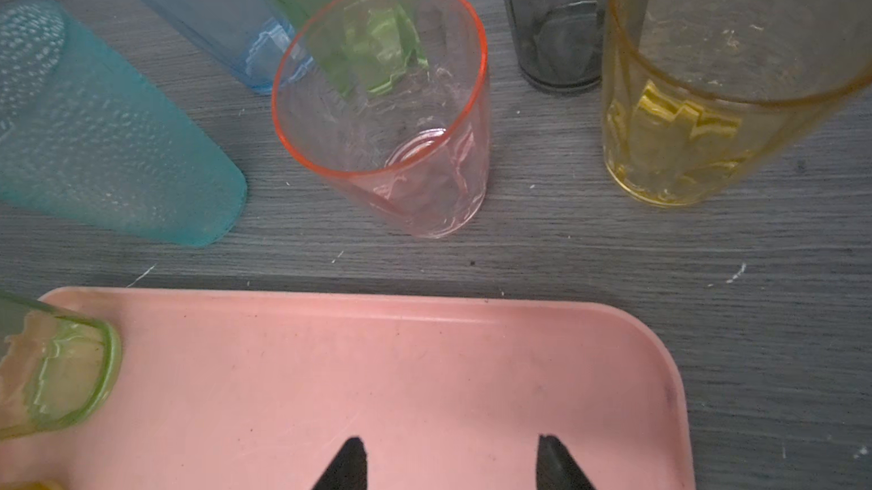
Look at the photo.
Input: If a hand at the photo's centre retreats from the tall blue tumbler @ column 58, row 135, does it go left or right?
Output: Right
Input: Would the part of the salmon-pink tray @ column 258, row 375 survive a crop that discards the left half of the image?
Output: No
